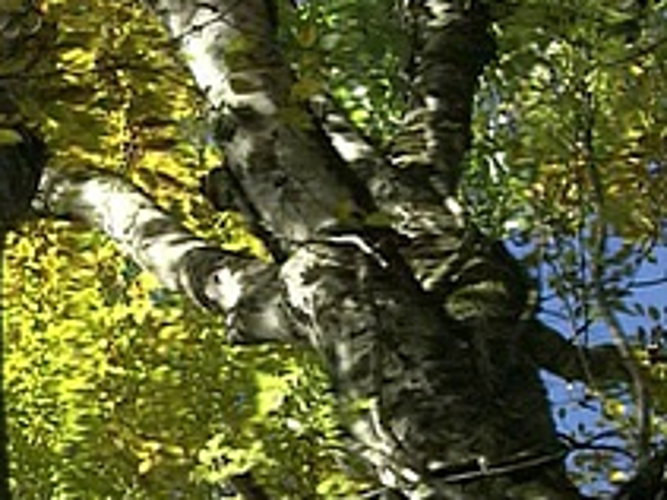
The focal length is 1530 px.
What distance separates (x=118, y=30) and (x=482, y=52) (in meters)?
2.13

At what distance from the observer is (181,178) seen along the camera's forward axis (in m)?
10.5

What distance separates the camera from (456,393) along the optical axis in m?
5.12

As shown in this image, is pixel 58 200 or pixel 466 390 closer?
pixel 466 390

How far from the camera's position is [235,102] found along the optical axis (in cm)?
645

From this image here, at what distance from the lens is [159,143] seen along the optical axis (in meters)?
9.01

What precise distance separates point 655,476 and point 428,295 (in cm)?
194

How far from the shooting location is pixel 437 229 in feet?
20.7

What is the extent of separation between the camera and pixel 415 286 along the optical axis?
5.58m

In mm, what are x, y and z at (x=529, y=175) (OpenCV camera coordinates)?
(916, -345, 7192)

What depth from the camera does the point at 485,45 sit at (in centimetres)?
776

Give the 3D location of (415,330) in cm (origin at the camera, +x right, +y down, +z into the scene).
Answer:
(29, 28, 535)

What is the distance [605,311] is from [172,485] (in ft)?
24.1

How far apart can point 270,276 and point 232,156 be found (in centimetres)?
55

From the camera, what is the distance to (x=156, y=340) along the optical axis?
11.2 meters

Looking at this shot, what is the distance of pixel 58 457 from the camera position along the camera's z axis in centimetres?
1101

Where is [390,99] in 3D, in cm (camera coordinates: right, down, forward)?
(27, -72, 734)

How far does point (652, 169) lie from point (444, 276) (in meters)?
4.68

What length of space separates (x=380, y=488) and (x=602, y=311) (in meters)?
1.72
